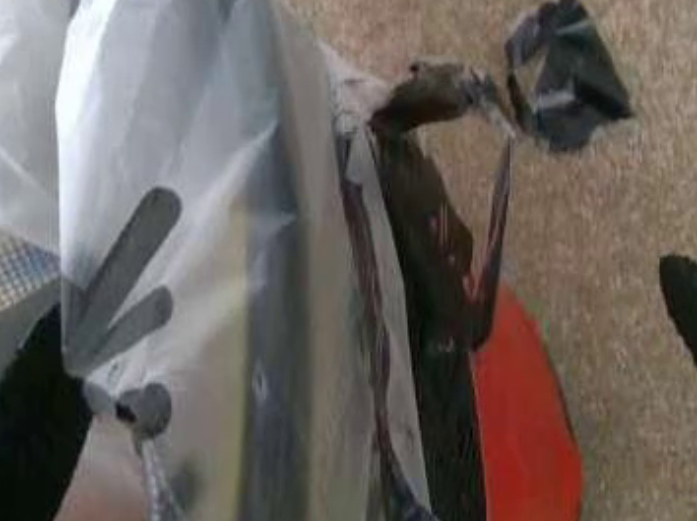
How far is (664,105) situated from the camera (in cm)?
32.0

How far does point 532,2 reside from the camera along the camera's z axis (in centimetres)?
36.5

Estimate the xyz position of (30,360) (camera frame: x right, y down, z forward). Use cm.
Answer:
(-4.6, 1.1, 9.0)

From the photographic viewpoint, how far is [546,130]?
347 millimetres

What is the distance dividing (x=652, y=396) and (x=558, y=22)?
155 mm

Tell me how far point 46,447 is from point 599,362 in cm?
27.3

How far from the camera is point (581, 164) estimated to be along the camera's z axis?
0.335 m

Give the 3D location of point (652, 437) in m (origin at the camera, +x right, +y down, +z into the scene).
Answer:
(0.136, 0.060, 0.291)

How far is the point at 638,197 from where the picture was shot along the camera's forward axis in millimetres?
318

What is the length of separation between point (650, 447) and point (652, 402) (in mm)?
15

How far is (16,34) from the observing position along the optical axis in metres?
0.166

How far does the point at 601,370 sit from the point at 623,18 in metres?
0.139

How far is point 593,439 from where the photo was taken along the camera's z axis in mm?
302

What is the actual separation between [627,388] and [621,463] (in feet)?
0.086

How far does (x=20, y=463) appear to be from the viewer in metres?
0.087

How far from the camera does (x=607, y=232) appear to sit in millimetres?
323

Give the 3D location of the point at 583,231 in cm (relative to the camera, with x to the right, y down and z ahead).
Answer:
(11.9, -1.1, 32.9)
